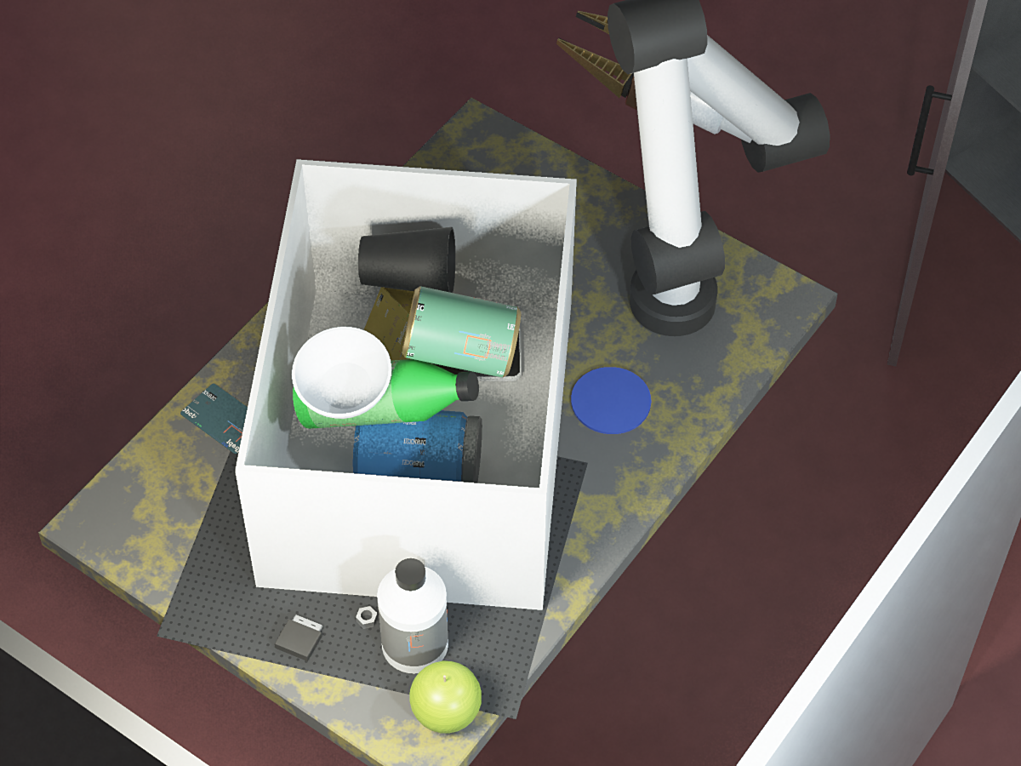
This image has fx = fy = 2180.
Give me the range from the camera to the can @ (x=461, y=332).
(a) 2.2 m
(b) 8.5 m
(c) 4.3 m
(a) 2.2 m

Camera-to-point (x=625, y=84) range?
(a) 5.2 m
(b) 2.5 m
(c) 10.7 m
(b) 2.5 m

what depth is the bowl @ (x=341, y=372) at
(a) 2.2 m
(b) 13.2 m
(c) 7.3 m
(d) 4.0 m
(a) 2.2 m

Can you tell how much farther the camera is from point (x=618, y=109) than from point (x=494, y=562)?
(a) 2.9 m
(b) 1.0 m
(c) 2.1 m
(d) 1.5 m
(d) 1.5 m

The bowl @ (x=341, y=372) from the coaster @ (x=611, y=400), distance (meters)? A rough figure will do.
0.3 m

what depth is point (x=403, y=577) at
(a) 1.0 m
(b) 2.1 m
(b) 2.1 m

Let me know the depth of the jar @ (x=421, y=448).
(a) 1.3 m
(b) 2.3 m
(c) 0.8 m
(d) 3.9 m
(b) 2.3 m

